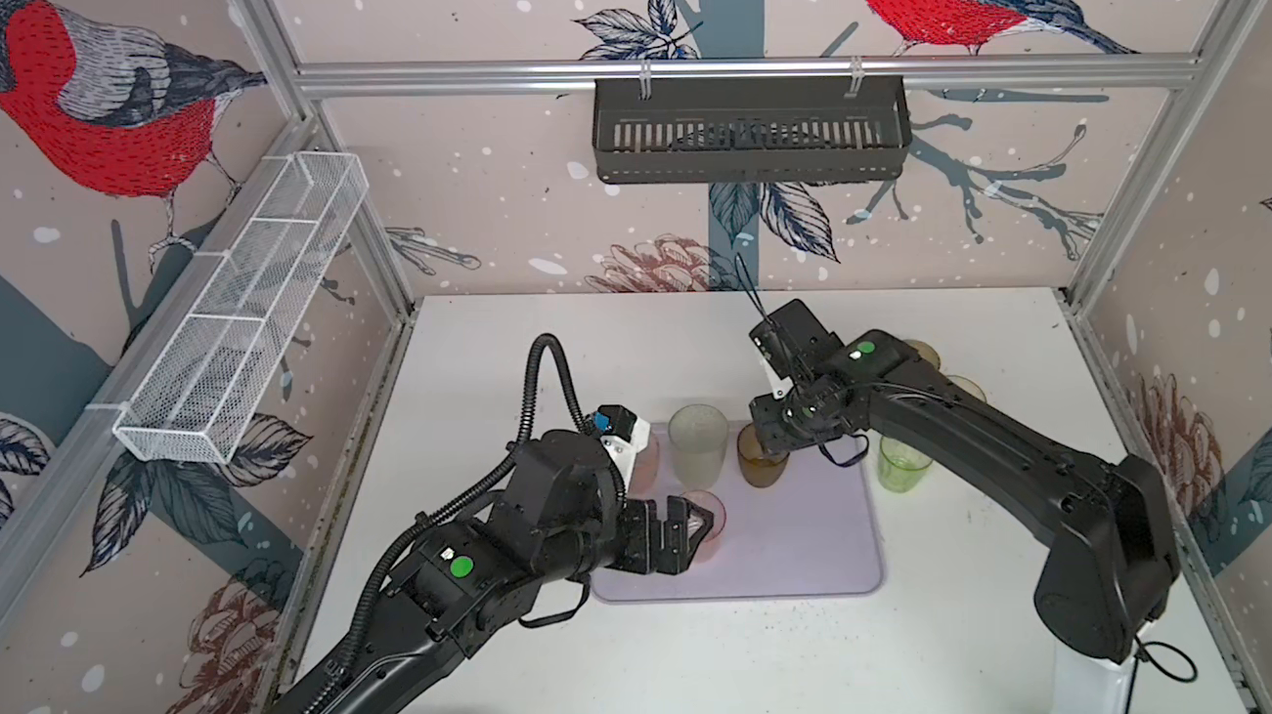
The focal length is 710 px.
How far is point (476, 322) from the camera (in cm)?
121.8
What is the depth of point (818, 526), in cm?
94.2
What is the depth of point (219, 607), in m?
0.818
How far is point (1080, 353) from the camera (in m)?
1.157
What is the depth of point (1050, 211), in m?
1.149
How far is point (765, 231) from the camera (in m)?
1.180
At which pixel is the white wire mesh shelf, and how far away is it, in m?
(194, 400), 0.710 m
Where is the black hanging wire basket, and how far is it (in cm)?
(642, 135), 94.7 cm
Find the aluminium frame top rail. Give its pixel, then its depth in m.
(308, 67), 0.937 m
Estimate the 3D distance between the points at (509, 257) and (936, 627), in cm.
86.3
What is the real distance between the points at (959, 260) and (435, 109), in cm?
86.6
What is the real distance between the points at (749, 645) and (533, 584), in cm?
42.7
